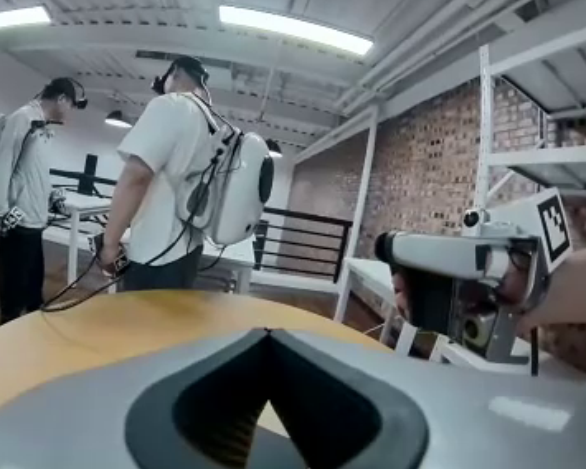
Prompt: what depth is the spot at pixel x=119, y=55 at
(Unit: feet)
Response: 8.4

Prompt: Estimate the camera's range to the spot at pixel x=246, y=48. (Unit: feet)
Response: 7.6

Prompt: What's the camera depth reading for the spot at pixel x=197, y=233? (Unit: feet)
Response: 2.9

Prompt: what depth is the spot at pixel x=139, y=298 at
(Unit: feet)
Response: 2.2

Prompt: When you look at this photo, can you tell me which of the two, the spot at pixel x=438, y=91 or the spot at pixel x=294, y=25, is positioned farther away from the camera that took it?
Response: spot at pixel x=438, y=91

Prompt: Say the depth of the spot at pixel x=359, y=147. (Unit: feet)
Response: 11.4

